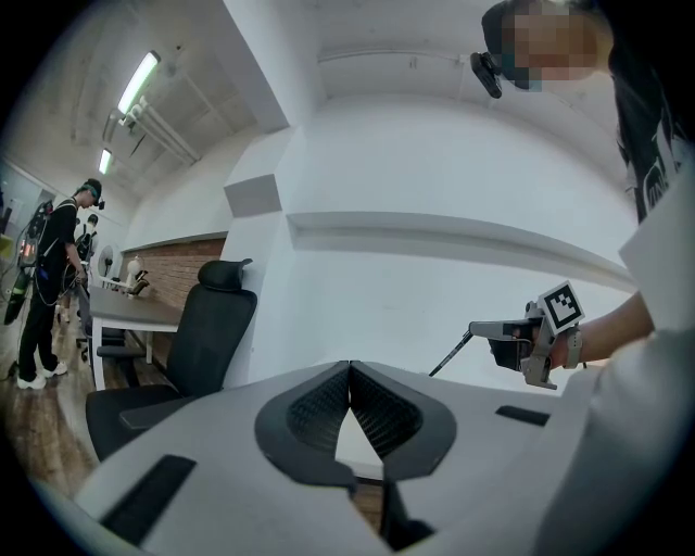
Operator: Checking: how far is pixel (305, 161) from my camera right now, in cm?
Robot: 96 cm
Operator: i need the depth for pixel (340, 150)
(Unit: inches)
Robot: 36 in
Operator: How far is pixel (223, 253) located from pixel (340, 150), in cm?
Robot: 100 cm
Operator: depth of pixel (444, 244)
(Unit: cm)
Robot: 80 cm
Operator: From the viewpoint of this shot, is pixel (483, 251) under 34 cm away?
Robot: no
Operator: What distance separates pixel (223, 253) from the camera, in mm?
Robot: 859 mm
